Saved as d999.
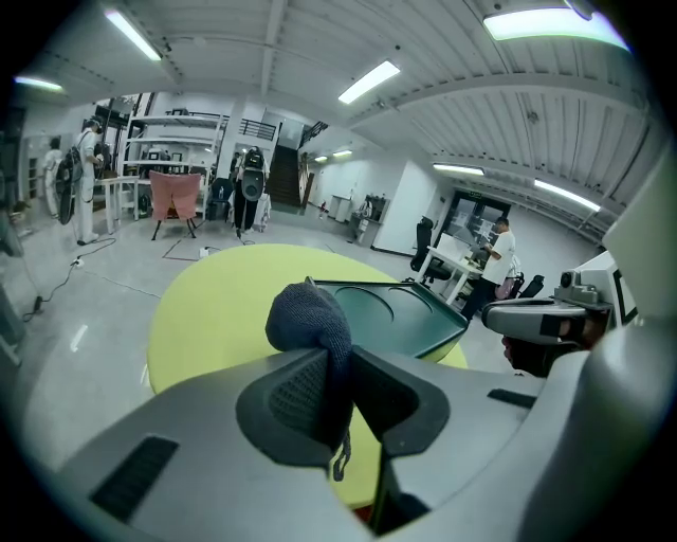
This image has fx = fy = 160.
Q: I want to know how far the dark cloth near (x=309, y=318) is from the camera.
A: Estimated at 0.10 m.
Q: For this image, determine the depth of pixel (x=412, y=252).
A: I'd say 4.71 m.
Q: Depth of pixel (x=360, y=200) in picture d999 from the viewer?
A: 4.67 m or so.
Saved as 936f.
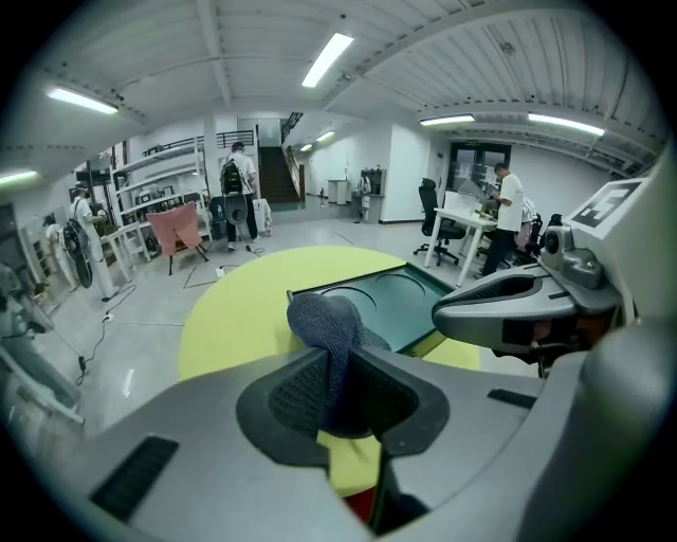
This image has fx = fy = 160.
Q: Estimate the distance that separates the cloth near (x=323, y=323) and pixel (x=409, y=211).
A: 4.72 m or so.
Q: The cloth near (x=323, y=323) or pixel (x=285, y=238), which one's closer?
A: Looks like the cloth near (x=323, y=323).
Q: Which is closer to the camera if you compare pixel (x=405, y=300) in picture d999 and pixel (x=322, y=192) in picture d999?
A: It looks like pixel (x=405, y=300) in picture d999 is nearer.
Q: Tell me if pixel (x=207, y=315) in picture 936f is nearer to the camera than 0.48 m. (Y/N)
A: Y
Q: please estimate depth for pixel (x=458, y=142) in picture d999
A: 2.29 m from the camera.
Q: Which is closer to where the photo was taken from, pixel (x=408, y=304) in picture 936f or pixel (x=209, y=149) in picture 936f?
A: pixel (x=408, y=304) in picture 936f
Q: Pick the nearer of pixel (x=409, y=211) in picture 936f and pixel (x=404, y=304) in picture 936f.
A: Going with pixel (x=404, y=304) in picture 936f.
